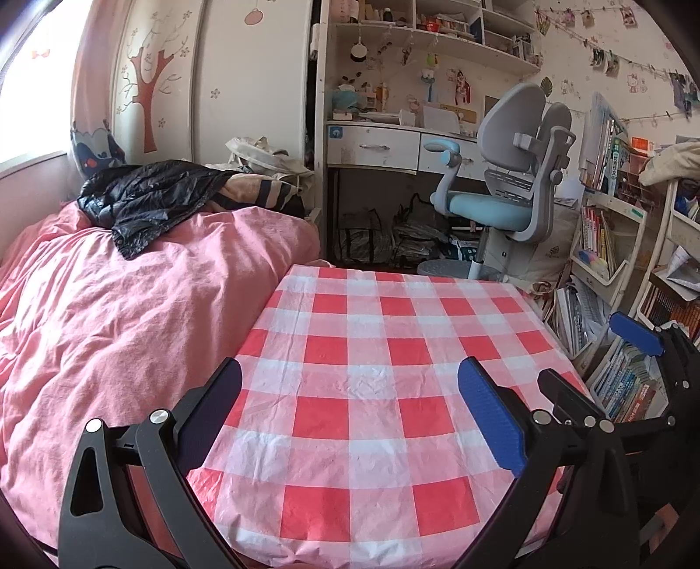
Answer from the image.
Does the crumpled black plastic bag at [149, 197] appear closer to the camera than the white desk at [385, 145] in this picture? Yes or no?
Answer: yes
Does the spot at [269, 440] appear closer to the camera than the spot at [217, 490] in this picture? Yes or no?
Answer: no
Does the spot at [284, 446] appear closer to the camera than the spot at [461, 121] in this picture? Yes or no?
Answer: yes
